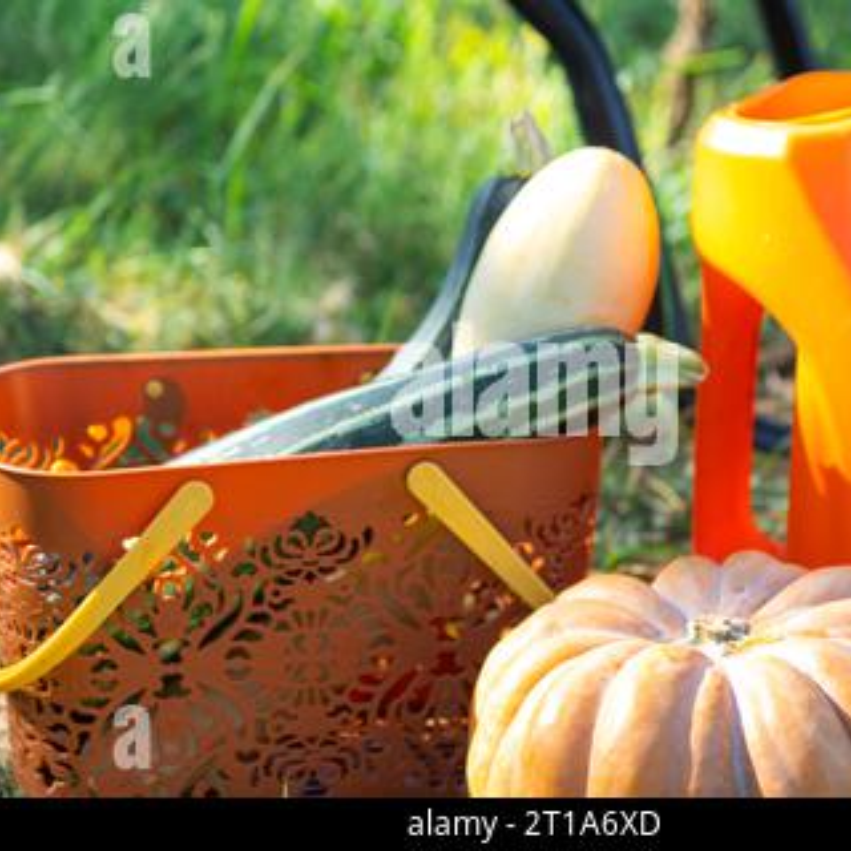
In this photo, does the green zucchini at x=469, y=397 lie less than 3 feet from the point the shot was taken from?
No.

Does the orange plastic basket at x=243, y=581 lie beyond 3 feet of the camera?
Yes.

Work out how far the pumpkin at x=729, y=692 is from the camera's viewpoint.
Approx. 4.0 feet.

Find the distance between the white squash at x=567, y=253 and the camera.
Approx. 4.6 feet.

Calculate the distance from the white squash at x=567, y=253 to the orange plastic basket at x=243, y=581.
Approx. 0.7 feet.

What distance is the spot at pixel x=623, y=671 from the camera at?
Approx. 4.0 feet.

